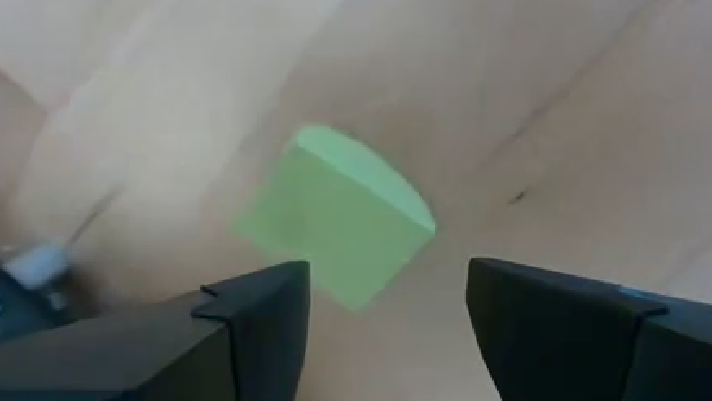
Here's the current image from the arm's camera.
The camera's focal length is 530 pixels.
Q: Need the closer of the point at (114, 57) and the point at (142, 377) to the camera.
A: point at (142, 377)
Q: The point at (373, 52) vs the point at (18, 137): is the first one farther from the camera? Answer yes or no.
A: No.
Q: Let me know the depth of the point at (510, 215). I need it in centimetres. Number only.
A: 11.9
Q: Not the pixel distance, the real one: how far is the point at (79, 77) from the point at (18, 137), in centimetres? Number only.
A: 3.0
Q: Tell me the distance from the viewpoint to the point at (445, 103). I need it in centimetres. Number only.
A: 11.3
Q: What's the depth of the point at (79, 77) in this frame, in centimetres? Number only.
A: 13.2
